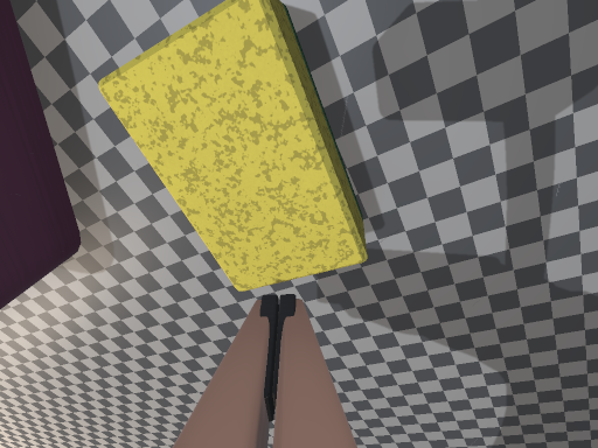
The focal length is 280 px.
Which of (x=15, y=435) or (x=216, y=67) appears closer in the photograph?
(x=216, y=67)

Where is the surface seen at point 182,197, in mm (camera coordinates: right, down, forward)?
(-40, -9, 98)

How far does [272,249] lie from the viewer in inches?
4.10

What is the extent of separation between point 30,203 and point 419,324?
7.97 inches

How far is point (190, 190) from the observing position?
0.315 feet

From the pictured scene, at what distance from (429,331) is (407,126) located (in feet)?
0.385

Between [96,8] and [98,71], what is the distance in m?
0.021

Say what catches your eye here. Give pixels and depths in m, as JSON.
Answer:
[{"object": "sponge", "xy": [243, 144], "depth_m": 0.085}]

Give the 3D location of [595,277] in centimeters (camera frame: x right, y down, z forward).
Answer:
(13.5, 2.4, 12.9)

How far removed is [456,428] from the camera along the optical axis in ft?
0.685

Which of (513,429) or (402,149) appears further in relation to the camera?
(513,429)

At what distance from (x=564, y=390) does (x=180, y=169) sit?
0.245 metres

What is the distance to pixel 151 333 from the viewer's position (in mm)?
199

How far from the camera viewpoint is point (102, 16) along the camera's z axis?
0.335 ft

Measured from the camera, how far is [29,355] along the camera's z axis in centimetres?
23.9

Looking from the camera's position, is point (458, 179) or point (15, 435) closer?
point (458, 179)

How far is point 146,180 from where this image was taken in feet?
0.443

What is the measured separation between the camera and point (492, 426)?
201 mm
